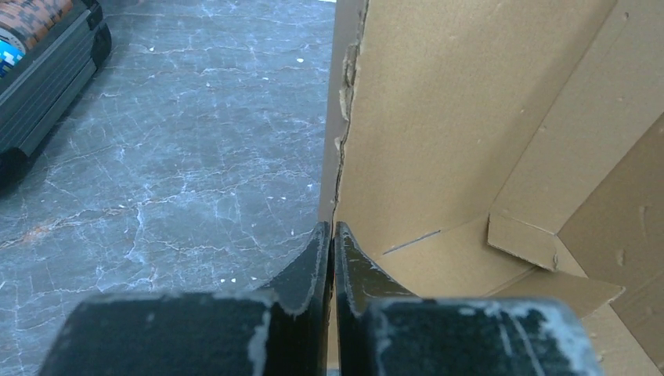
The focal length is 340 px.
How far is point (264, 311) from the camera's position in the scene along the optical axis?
3.2 centimetres

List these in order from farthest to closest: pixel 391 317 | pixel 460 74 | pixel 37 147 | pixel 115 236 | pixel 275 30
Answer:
1. pixel 275 30
2. pixel 37 147
3. pixel 115 236
4. pixel 460 74
5. pixel 391 317

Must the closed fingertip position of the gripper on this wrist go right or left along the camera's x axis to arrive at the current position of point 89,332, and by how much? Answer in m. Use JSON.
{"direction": "left", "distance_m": 0.021}

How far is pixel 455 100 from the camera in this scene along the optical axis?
0.641 ft

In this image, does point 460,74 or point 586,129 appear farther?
point 586,129

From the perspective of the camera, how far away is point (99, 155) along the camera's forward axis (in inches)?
10.60

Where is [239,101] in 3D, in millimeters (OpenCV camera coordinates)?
(-96, -87, 335)

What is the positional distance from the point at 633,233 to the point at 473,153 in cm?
12.8

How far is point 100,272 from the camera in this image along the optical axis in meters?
0.22

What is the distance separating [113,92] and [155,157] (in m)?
0.09

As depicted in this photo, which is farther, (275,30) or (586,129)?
(275,30)

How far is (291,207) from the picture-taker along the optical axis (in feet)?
0.90

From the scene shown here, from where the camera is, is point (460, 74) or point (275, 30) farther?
point (275, 30)

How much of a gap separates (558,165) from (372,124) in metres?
0.17

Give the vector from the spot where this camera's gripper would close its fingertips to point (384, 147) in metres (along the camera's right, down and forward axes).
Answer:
(0.029, -0.042, 0.040)

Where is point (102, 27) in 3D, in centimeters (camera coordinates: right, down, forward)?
(-21.6, -14.9, 30.7)

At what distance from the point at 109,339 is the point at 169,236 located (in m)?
0.23

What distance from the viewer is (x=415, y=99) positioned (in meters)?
0.18

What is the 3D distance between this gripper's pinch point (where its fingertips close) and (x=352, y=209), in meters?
0.05

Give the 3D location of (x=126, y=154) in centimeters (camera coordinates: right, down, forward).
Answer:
(-17.2, -2.8, 27.4)

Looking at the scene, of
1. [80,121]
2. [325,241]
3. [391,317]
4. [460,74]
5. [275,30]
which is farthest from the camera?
[275,30]

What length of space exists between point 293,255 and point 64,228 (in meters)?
0.16

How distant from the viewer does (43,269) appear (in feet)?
0.70

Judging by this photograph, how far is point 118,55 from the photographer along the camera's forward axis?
1.114 feet

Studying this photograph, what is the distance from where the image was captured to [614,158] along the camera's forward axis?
23.6 cm

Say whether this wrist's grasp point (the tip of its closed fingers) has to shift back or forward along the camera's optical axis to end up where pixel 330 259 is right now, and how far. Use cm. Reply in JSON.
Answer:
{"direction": "back", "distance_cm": 4.0}

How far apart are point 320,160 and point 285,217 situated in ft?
0.23
